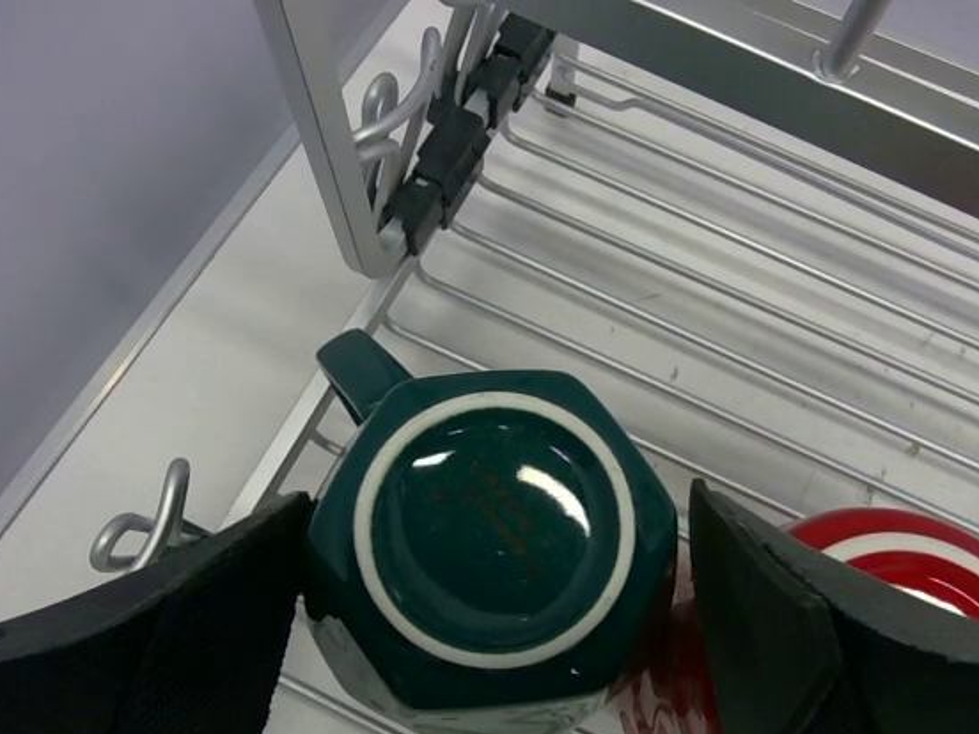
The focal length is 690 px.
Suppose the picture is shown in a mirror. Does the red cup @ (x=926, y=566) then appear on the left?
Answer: Yes
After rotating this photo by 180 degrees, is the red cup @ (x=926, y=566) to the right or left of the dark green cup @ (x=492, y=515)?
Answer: Left
